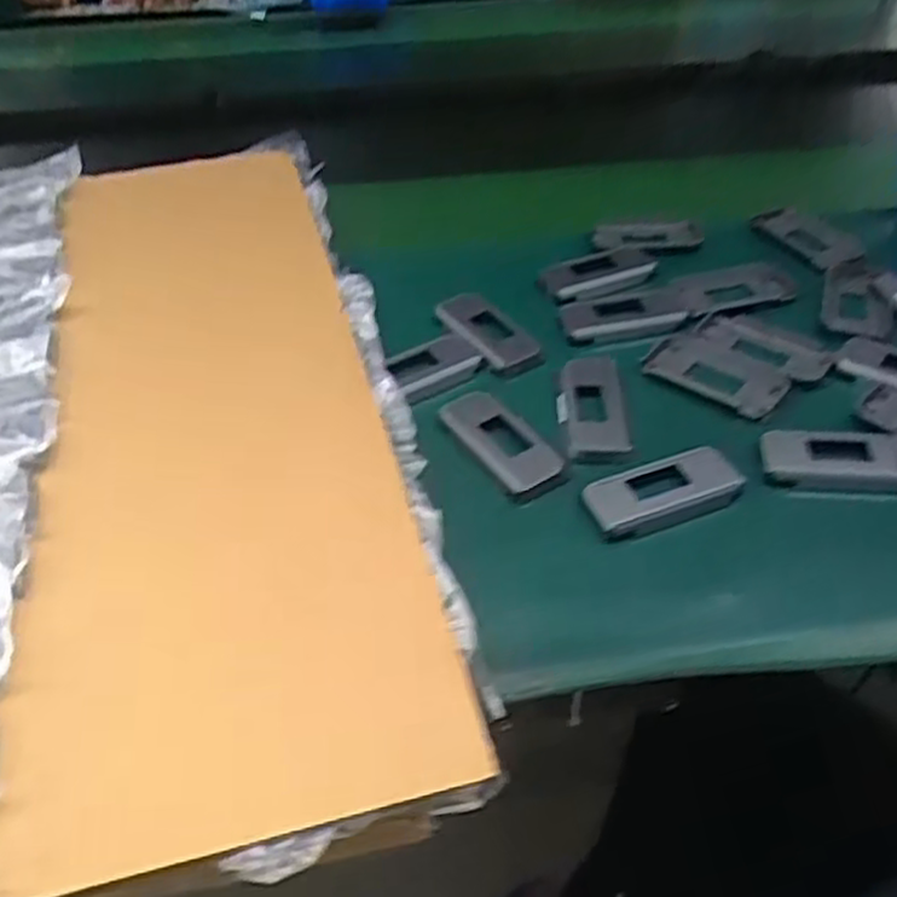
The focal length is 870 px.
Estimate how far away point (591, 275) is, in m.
0.55
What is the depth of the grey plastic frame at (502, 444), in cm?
45.1
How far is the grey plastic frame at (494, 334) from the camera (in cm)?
52.0
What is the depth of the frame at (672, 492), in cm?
42.1
